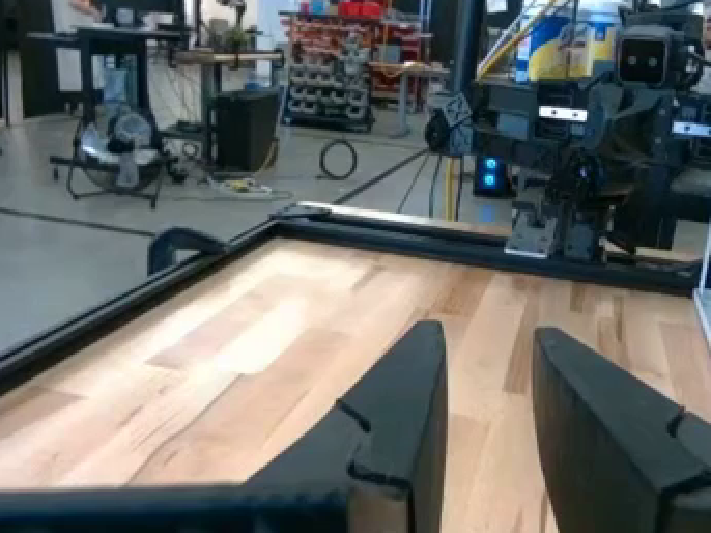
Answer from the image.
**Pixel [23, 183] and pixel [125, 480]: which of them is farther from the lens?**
pixel [23, 183]

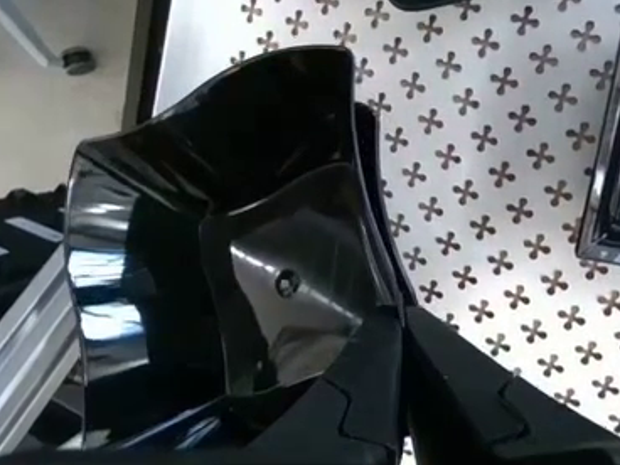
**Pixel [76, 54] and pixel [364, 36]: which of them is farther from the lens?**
pixel [76, 54]

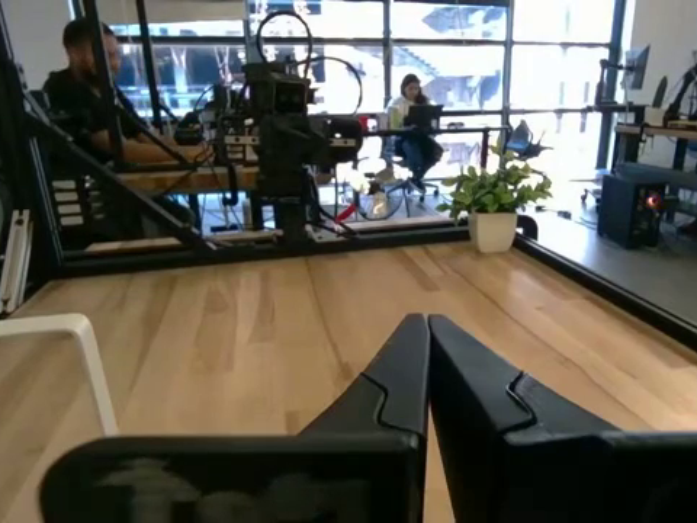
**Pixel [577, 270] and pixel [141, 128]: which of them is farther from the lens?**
pixel [141, 128]

